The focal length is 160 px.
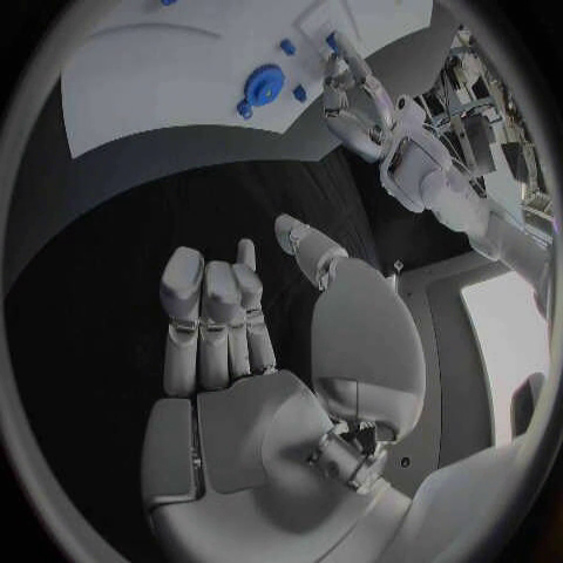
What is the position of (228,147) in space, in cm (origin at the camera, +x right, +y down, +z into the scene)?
(-9.8, -21.8, 26.9)

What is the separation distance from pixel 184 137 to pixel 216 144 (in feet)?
0.251

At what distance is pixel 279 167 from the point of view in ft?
3.189

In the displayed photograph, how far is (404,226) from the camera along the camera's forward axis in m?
2.413

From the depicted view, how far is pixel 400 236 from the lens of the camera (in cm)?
250.4

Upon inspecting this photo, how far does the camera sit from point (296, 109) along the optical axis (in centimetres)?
25.6

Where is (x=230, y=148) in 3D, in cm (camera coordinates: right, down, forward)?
(-9.6, -22.2, 27.8)

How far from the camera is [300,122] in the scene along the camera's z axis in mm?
314

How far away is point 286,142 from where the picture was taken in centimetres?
38.5

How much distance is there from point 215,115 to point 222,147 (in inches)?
3.42

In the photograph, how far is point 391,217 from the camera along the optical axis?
2437mm

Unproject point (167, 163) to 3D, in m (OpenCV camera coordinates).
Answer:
(-0.182, -0.156, 0.197)

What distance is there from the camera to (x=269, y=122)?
0.850 ft

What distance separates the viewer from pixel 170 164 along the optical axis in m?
0.206

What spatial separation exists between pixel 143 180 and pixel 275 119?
0.858 ft

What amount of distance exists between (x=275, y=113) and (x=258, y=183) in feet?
2.058

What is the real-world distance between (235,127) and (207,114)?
0.237ft
